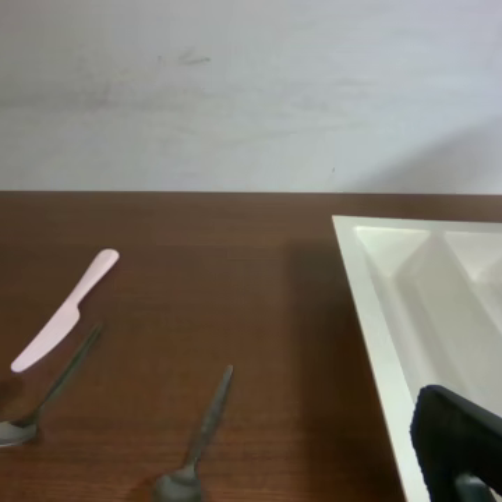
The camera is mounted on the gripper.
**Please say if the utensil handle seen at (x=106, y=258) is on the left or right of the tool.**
Left

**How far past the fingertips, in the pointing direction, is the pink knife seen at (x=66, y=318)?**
24.6 centimetres

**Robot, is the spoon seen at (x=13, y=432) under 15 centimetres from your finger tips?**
No

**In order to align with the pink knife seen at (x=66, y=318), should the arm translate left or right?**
Left

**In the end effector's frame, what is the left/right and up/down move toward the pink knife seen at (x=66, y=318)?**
Left by 11.5 centimetres, down by 14.6 centimetres

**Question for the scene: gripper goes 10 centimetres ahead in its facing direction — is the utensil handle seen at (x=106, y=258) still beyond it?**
Yes

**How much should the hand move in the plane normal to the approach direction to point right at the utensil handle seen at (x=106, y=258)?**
Left by 9.7 centimetres, down by 13.5 centimetres

